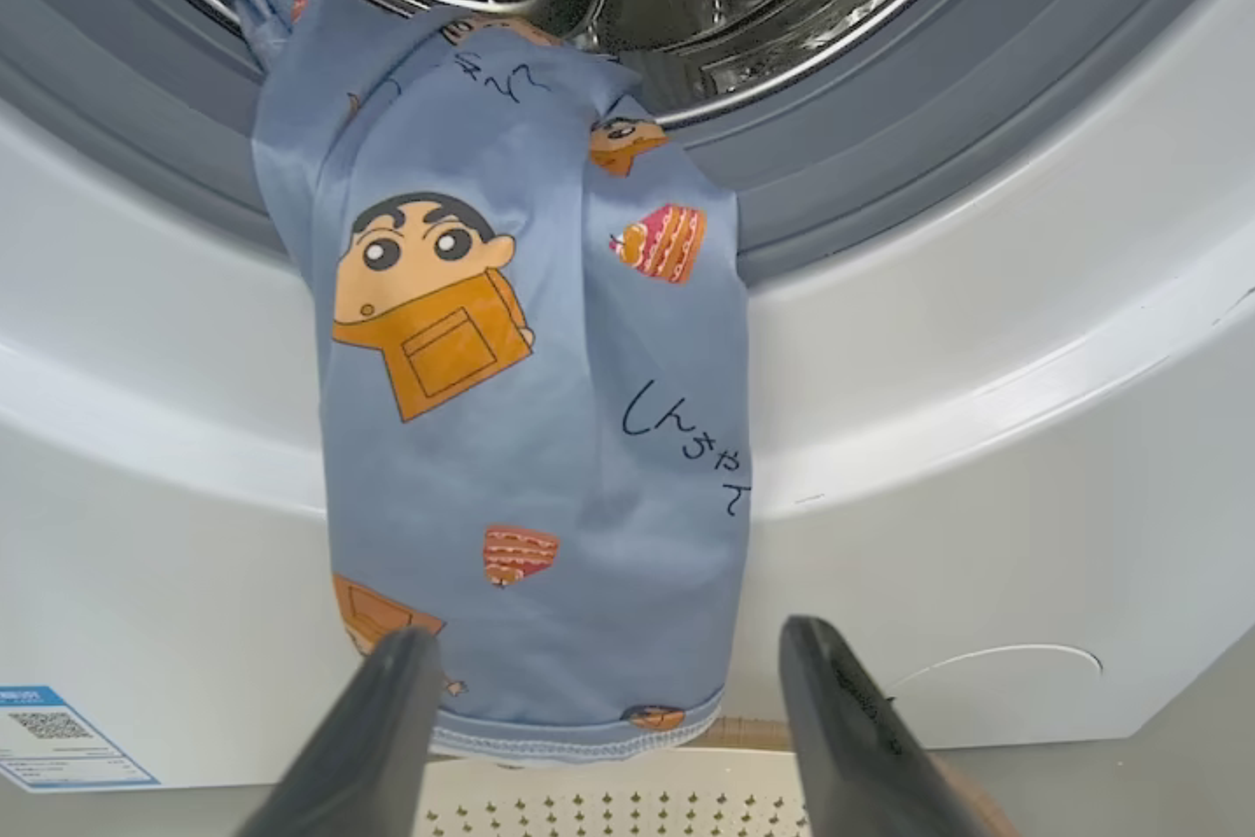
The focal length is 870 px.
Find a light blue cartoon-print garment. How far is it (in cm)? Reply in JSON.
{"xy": [508, 232], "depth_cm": 19.9}
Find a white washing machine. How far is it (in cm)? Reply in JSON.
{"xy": [1192, 158], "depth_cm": 20.7}
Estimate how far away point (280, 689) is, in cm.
34.4
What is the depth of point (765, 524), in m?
0.285
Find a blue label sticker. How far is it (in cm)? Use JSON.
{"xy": [18, 722], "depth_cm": 35.3}
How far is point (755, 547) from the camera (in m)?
0.294
